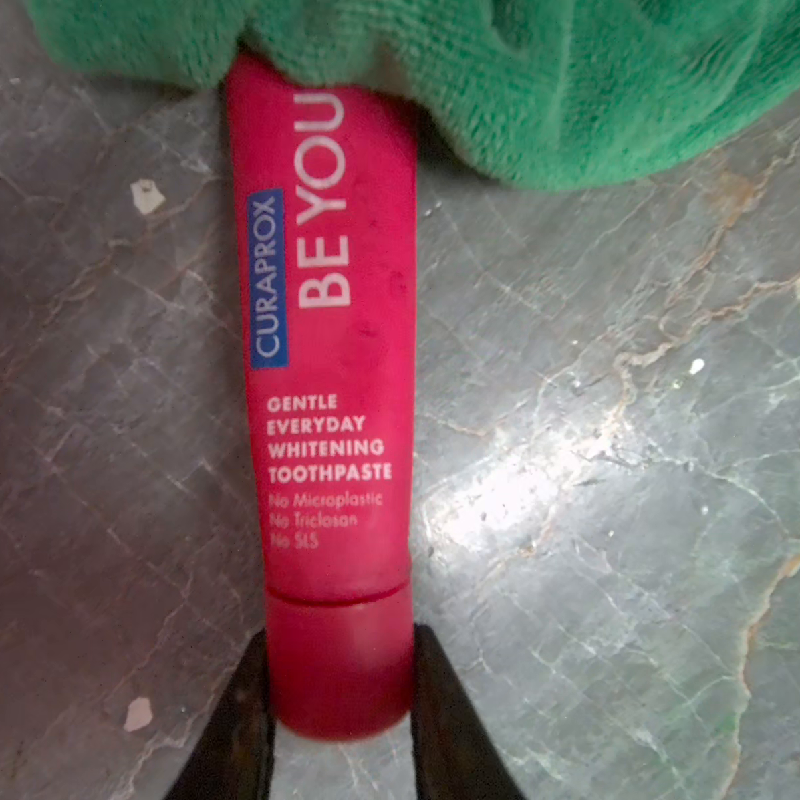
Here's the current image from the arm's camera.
For a 6 centimetres opening, is the red tube at (329, 346) narrow enough? Reply YES or NO.
=> YES
What's the distance from my viewpoint to the red tube at (329, 346)?
=> approx. 8.1 centimetres
